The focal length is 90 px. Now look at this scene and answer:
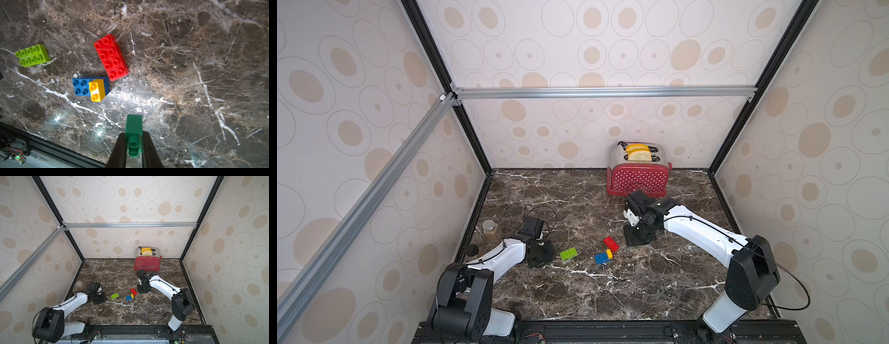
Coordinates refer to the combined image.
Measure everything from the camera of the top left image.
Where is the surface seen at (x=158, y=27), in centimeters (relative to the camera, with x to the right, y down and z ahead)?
(3.7, -8.1, 14.5)

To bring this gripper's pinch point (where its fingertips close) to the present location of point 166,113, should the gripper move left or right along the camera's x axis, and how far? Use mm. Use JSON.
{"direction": "right", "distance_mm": 63}

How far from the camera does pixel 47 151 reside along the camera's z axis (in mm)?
295

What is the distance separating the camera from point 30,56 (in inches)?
7.52

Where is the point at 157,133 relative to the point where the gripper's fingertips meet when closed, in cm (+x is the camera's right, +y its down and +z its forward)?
(5.0, 5.0, 10.8)

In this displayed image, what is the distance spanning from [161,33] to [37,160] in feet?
1.655

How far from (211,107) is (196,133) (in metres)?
0.059

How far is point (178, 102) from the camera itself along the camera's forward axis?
17.4cm

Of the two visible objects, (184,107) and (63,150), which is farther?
(63,150)

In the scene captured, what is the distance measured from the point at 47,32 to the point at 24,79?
0.446ft

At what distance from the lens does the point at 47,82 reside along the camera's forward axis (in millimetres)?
216

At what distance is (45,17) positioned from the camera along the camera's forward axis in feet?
0.564

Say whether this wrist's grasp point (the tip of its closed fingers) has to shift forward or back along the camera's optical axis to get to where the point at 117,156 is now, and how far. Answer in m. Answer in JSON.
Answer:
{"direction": "back", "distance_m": 0.030}

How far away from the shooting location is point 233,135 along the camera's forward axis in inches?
6.85

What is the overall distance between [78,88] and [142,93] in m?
0.122

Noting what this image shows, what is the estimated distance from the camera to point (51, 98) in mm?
228

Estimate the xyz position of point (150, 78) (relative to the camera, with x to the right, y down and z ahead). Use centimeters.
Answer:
(3.0, -0.9, 17.1)

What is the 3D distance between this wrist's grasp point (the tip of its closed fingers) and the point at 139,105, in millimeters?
96

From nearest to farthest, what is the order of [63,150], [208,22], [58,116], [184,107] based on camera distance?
[208,22] < [184,107] < [58,116] < [63,150]

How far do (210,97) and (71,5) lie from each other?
0.907 ft

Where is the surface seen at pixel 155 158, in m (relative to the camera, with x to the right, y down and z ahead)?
(0.015, 0.047, 0.064)

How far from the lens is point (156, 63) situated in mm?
161

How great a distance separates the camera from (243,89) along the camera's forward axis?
150mm

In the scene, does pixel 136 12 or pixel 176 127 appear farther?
pixel 176 127

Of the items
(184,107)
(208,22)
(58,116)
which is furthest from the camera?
(58,116)

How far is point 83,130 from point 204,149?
27.7 cm
